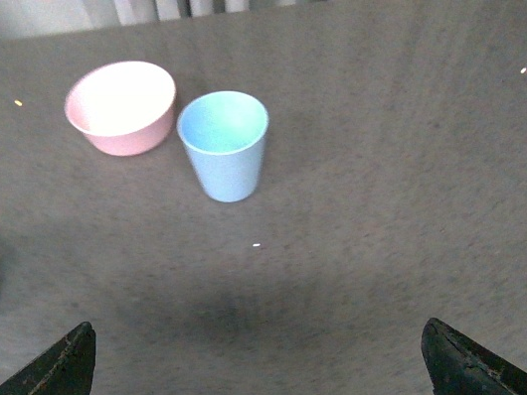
Is 80 cm more than the distance from the fingertips to the round pink bowl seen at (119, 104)?
a: No
b: Yes
b
what's the side-to-side gap from the fingers to the cup seen at (223, 124)
I need it in cm.
Left: 1.1 cm.
Project the fingertip-to-cup seen at (223, 124) vector onto the approach axis: how long is it?
a: 18.6 cm
b: 30.6 cm
b
